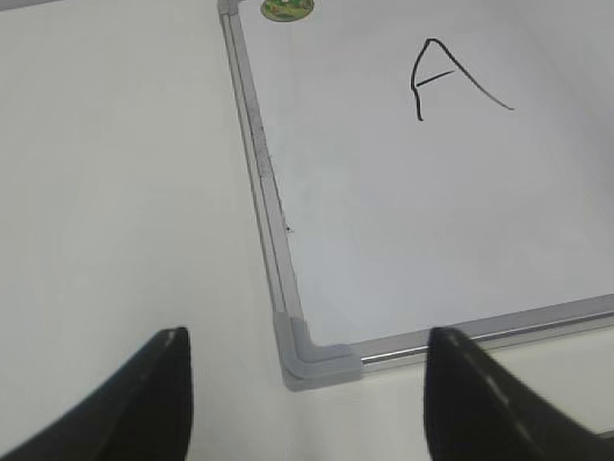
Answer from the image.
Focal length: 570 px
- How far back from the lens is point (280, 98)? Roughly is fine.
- 51 centimetres
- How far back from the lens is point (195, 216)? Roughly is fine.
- 44 centimetres
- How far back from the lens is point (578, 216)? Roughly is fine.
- 42 centimetres
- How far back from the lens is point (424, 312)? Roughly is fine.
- 38 centimetres
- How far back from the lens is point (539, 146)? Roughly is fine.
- 46 centimetres
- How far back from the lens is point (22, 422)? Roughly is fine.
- 35 centimetres
